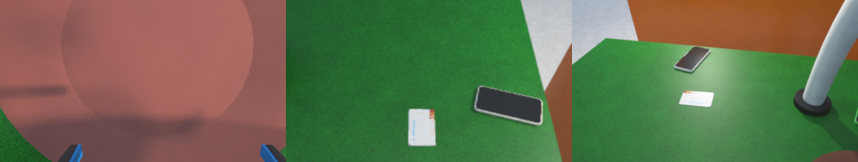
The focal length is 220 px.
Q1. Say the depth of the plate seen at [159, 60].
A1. 16.9 cm.

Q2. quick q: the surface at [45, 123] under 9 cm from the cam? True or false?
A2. False.

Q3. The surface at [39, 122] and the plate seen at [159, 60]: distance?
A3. 11.3 cm.

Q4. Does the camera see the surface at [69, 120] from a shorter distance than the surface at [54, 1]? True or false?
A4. False.

